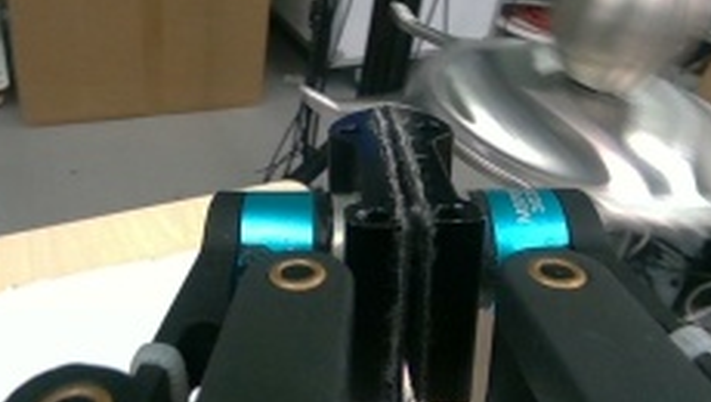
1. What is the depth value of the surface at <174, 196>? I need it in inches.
It's roughly 67 in from the lens.
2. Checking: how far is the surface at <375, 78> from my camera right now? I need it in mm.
Looks like 1442 mm.
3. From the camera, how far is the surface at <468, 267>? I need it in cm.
Somewhere near 8 cm.
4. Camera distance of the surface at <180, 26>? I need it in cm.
188 cm.
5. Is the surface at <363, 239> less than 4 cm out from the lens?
No
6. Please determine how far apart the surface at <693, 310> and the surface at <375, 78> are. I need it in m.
That's roughly 0.91 m.
